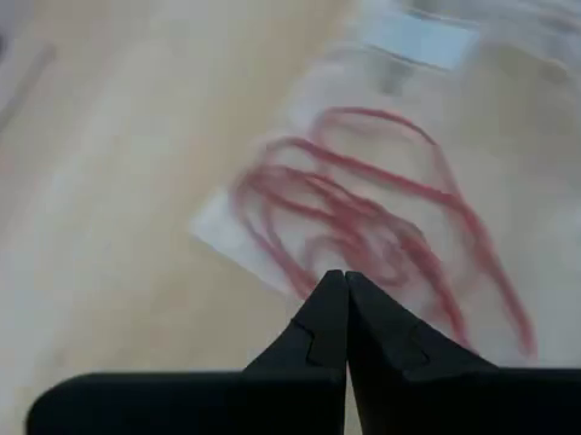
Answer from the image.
Judging by eye, the spot at pixel <256, 48> is 18 cm from the camera.
The segment joining the spot at pixel <442, 289> and the spot at pixel <134, 366> has a length of 12 cm.
Of the spot at pixel <121, 48> and the spot at pixel <134, 366>, the one farther from the camera is the spot at pixel <121, 48>.
Comparing how far the spot at pixel <442, 289> and the spot at pixel <35, 100> are from the camera, the nearer is the spot at pixel <442, 289>.
Measured from the camera, the spot at pixel <38, 219> is 17 cm away.
Judging by eye, the spot at pixel <573, 40> is 16 cm from the camera.
The real-world distance between the spot at pixel <256, 48> and the spot at pixel <121, 48> is approximately 7 cm.
